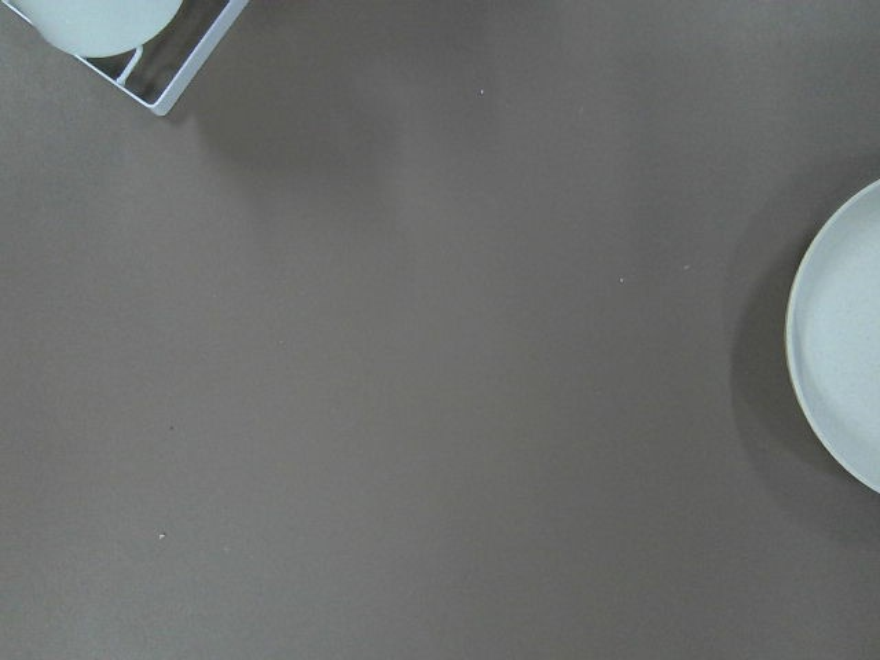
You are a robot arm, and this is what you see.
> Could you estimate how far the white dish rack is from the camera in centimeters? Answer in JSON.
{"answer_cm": 36.9}
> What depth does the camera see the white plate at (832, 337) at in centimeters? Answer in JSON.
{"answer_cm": 38.1}
